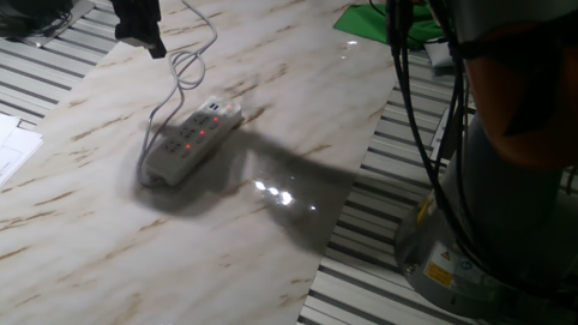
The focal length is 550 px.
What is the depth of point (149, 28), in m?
0.792
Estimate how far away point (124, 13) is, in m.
0.752
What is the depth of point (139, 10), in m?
0.769
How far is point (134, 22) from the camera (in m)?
0.777
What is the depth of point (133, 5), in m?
0.761
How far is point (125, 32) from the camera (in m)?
0.749
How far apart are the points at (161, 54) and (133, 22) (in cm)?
7.7
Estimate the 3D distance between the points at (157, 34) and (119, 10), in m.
0.088
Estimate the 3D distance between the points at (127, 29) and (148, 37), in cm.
5.1
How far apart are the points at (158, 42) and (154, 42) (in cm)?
0.9
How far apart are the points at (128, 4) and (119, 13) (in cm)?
1.9
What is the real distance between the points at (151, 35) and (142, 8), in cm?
4.7
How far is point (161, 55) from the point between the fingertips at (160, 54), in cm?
1.3
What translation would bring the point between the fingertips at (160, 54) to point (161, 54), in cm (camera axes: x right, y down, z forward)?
0.4, 0.3, -1.4
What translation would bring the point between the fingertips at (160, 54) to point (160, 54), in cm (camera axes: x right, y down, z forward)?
0.2, 0.3, -1.6
